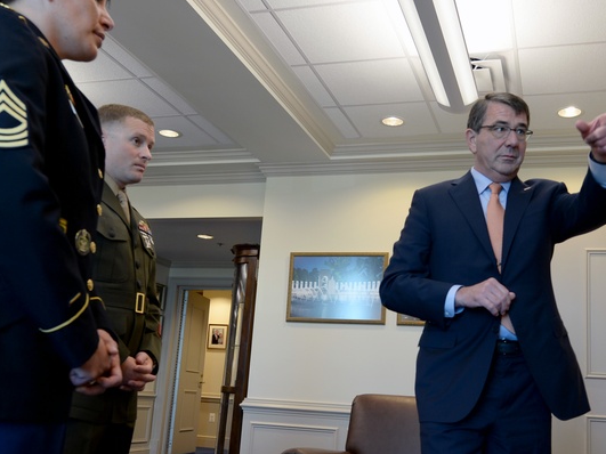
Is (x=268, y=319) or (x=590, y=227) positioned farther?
(x=268, y=319)

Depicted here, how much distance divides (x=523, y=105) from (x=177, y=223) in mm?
5201

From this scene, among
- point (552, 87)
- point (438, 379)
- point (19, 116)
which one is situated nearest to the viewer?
point (19, 116)

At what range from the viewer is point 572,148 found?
17.2 ft

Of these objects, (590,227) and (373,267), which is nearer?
(590,227)

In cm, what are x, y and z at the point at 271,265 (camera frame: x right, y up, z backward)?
(-27, -33, -606)

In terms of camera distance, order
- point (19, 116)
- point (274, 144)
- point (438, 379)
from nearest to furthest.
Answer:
point (19, 116) → point (438, 379) → point (274, 144)

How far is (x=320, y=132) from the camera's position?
5558mm

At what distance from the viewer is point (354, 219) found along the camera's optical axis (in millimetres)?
5870

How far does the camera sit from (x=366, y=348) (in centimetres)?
558

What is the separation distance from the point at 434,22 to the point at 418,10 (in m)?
0.13

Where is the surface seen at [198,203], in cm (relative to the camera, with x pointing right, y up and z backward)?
(-96, 21, -662)

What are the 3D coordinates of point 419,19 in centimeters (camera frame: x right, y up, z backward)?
(58, 103, -351)

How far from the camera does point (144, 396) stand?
8583mm

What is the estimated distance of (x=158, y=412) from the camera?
885 cm

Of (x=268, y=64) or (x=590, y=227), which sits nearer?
(x=590, y=227)

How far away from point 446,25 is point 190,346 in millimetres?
6758

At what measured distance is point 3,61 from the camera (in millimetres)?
1114

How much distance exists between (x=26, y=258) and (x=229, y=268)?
8090 millimetres

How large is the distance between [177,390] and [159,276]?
1.49 metres

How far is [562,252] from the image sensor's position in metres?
5.00

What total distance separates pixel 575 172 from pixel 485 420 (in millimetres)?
4111

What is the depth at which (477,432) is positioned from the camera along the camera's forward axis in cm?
174
